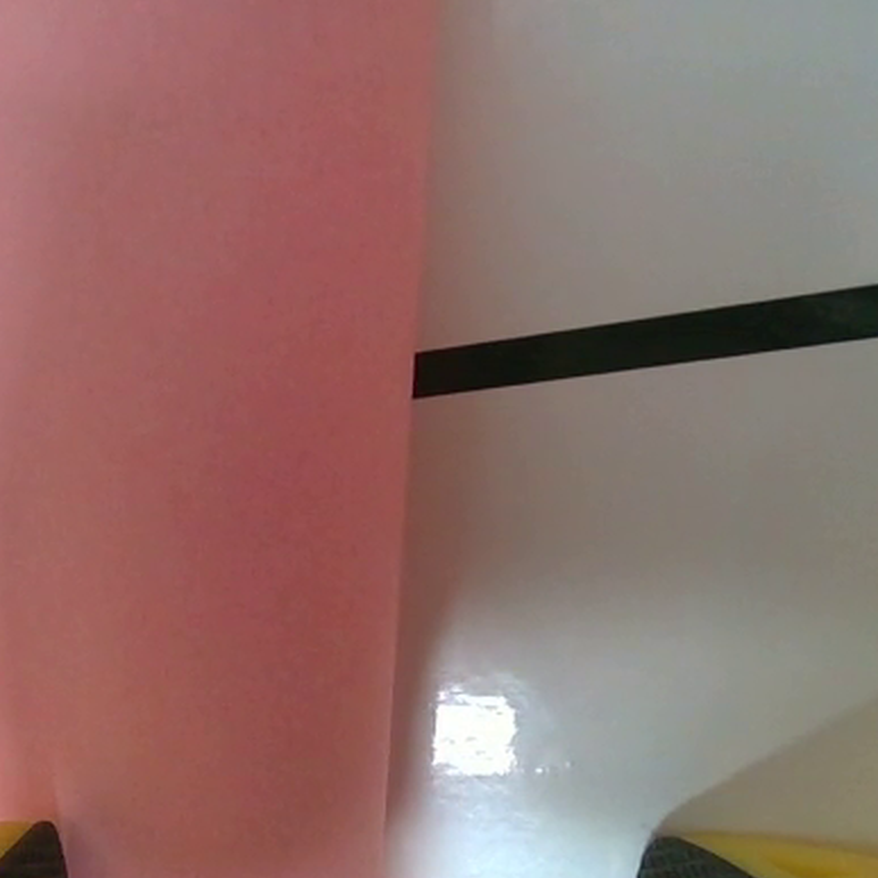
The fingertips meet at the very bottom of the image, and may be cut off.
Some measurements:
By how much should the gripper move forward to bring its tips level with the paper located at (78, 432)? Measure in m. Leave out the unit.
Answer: 0.013
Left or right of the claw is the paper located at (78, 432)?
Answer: left
